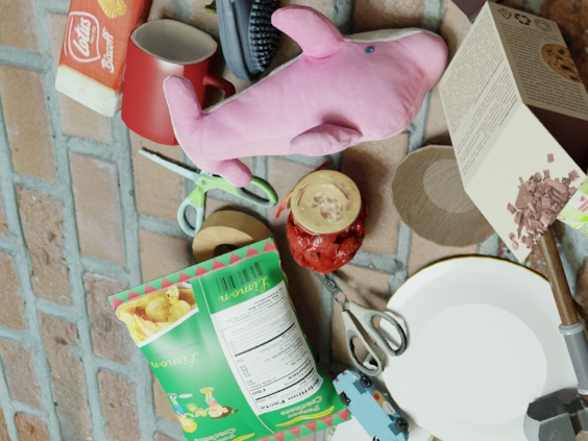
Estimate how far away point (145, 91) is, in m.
0.923
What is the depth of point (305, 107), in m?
0.802
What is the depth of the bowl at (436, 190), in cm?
94.1
